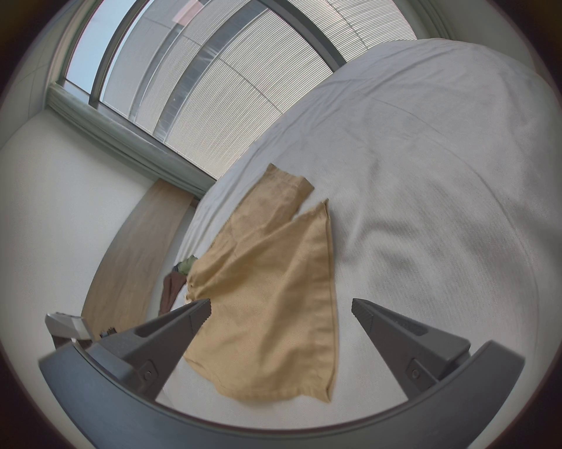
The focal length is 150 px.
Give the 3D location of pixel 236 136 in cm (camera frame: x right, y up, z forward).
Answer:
(-35.5, 71.5, 108.9)

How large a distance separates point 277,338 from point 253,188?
0.399m

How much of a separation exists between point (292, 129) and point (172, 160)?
43.73 inches

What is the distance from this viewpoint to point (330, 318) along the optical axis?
13.8cm

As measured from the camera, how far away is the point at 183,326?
5.8cm

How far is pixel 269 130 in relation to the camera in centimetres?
79.8

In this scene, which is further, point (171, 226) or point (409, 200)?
point (171, 226)

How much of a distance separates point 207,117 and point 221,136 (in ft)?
0.605

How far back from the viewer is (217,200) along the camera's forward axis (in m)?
0.781

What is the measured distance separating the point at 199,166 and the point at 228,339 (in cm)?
142.8

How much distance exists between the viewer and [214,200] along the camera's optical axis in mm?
852

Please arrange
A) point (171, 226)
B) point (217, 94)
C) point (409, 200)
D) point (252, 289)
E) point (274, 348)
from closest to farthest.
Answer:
1. point (409, 200)
2. point (274, 348)
3. point (252, 289)
4. point (217, 94)
5. point (171, 226)

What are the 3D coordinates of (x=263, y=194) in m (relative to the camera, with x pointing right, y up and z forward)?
(-0.043, 0.078, 0.382)

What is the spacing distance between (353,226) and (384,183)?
0.223 ft

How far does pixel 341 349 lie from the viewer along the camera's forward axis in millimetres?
114

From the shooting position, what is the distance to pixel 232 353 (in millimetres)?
200

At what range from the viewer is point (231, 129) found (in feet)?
3.420

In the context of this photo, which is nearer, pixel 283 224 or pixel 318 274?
pixel 318 274

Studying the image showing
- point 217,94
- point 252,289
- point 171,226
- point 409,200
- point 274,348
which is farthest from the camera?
point 171,226

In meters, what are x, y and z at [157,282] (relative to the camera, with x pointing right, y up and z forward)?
(-0.827, -0.391, 0.810)

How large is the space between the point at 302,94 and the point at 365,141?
1003 mm

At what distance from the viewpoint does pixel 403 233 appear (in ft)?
0.402
